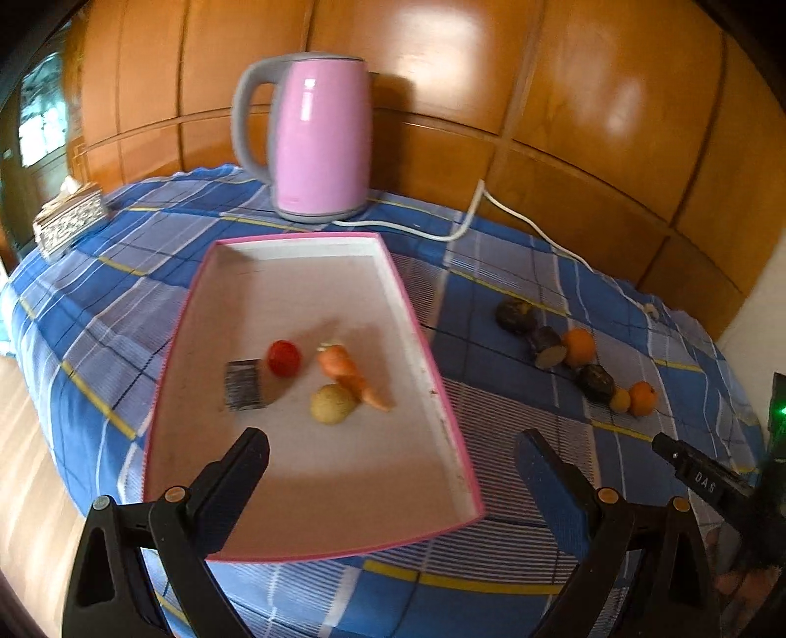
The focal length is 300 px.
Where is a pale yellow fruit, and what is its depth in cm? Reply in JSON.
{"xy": [334, 402], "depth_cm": 18.2}
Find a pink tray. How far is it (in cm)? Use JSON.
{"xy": [372, 481], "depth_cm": 17.0}
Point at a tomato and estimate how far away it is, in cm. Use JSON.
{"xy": [285, 357], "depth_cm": 20.1}
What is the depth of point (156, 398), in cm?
14.8
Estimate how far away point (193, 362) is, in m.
0.204
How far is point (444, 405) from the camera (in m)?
0.185
